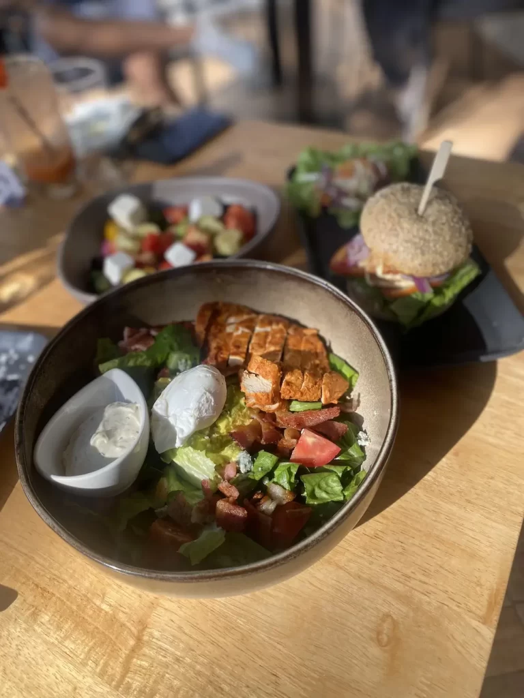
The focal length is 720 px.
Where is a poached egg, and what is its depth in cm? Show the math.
Pixel: (187, 406)
Edge pixels: (154, 446), (219, 371)
Apparent size = √((219 - 154)² + (446 - 371)²) = 99 px
Real size ≈ 6.2 cm
Distance from the camera = focal length · real size / apparent size = 720 · 6.2 / 99 = 45.1 cm
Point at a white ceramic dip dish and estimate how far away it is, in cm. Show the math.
Pixel: (74, 420)
Edge pixels: (66, 489), (127, 375)
Apparent size = √((127 - 66)² + (489 - 375)²) = 129 px
Real size ≈ 8.0 cm
Distance from the camera = focal length · real size / apparent size = 720 · 8.0 / 129 = 44.7 cm
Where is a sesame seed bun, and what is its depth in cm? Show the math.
Pixel: (415, 231)
Edge pixels: (361, 215), (471, 246)
Apparent size = √((471 - 361)² + (246 - 215)²) = 114 px
Real size ≈ 8.7 cm
Distance from the camera = focal length · real size / apparent size = 720 · 8.7 / 114 = 54.9 cm
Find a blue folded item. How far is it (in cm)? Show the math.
Pixel: (181, 136)
Edge pixels: (136, 157), (228, 116)
Apparent size = √((228 - 136)² + (157 - 116)²) = 101 px
Real size ≈ 11.5 cm
Distance from the camera = focal length · real size / apparent size = 720 · 11.5 / 101 = 82.0 cm
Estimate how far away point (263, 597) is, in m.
0.43
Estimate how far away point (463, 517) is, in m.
0.45
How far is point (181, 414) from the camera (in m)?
0.44
